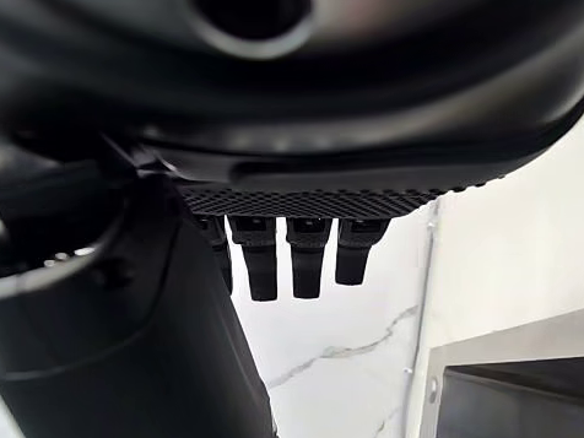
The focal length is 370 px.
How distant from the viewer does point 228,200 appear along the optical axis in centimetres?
8.7

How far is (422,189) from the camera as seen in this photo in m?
0.07

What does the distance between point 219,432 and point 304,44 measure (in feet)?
0.20

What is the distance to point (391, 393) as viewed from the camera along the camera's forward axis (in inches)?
18.48

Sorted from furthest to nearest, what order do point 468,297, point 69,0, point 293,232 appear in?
point 468,297 > point 293,232 > point 69,0

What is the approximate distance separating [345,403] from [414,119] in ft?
1.59

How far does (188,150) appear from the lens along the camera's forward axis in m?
0.06

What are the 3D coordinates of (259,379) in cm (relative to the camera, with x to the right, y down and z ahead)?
(-0.7, 3.5, 7.6)

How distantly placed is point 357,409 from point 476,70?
497 mm

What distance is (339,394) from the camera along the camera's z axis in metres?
0.47

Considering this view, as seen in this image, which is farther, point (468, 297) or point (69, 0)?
point (468, 297)

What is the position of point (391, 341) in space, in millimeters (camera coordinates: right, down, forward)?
(138, 170, 491)

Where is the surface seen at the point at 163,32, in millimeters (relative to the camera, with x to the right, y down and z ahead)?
(-15, -21, 45)

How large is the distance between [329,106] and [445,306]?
498mm

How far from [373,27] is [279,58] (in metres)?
0.01

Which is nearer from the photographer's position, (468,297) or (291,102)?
(291,102)

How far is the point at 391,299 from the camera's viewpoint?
1.668 ft

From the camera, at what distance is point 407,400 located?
466 mm

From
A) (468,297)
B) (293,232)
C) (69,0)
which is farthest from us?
(468,297)

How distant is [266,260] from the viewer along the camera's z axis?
16.5 centimetres

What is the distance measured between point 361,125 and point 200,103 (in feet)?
0.07

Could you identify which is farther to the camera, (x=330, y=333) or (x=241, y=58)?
(x=330, y=333)

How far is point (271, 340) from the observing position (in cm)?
48.1
